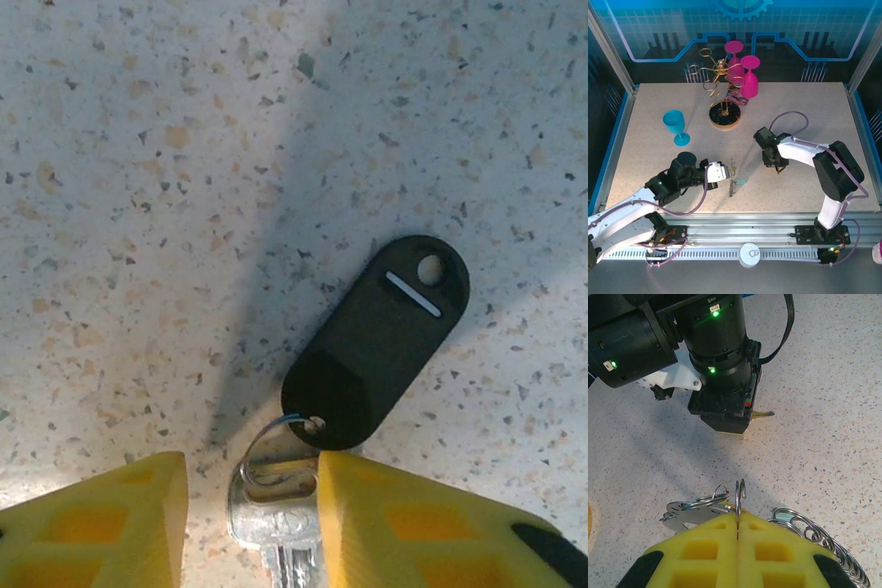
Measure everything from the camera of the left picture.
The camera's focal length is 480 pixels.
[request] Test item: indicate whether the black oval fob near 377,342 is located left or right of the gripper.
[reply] Right.
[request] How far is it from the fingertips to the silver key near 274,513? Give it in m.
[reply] 0.015 m.
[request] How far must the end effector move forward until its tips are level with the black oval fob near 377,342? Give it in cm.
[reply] 1.4 cm.
